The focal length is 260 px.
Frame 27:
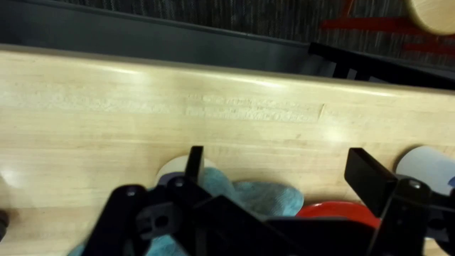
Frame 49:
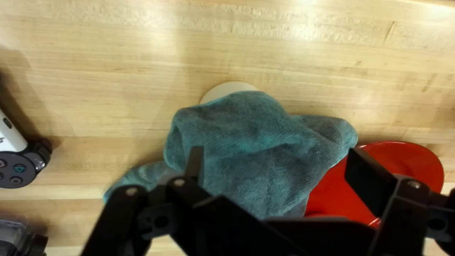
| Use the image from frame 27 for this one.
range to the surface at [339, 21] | 1054 millimetres |
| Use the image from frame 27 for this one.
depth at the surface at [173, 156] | 323 millimetres |
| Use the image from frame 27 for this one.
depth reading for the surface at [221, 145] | 331 millimetres |
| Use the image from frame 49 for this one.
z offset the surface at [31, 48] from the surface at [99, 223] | 163 millimetres |
